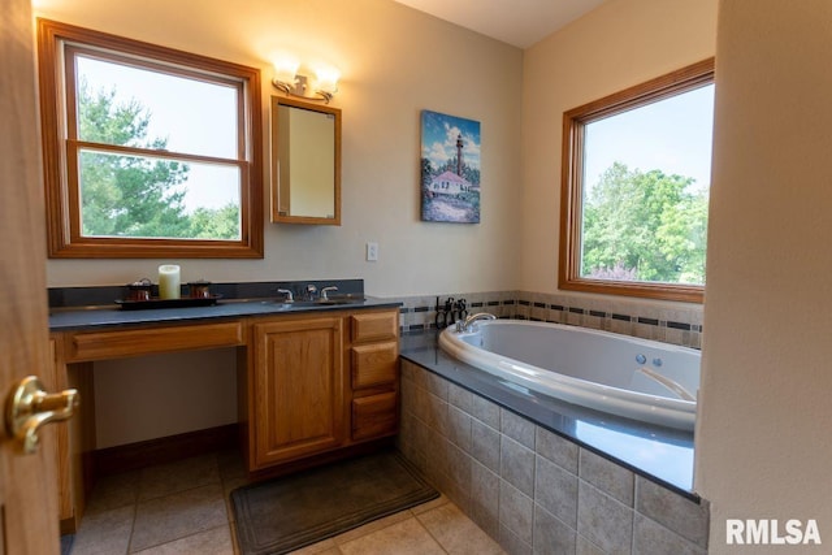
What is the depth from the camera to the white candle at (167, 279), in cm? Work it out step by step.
Edges: (169, 264), (169, 299)
Real size across the line of sight: about 17.2 cm
Apparent size = 299 - 264 = 35 px
Focal length: about 400 px
Distance = focal length * real size / apparent size = 400 * 17.2 / 35 = 196.6 cm
